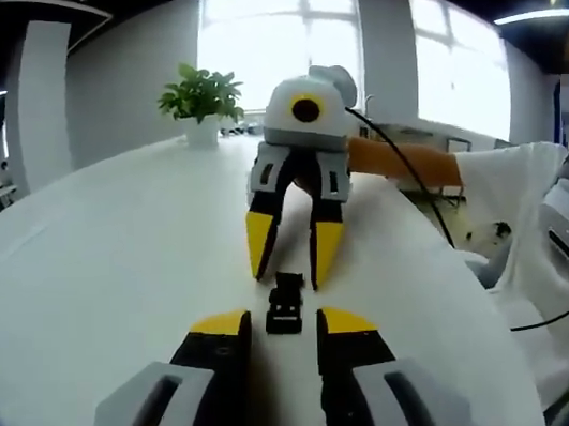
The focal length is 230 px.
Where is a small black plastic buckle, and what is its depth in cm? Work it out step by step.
Position in the image: (285, 303)
Edges: (269, 302), (302, 303)
Span in the image = sqrt((302 - 269)^2 + (303 - 302)^2) = 33 px
Physical span: about 2.1 cm
Depth = focal length * physical span / span in the image = 230 * 2.1 / 33 = 14.6 cm
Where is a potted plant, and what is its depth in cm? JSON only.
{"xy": [200, 97], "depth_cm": 77.9}
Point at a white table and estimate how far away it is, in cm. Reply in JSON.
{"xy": [94, 259], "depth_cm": 17.9}
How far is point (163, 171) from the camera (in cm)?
50.5
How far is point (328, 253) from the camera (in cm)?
15.9
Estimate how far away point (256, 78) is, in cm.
206.9
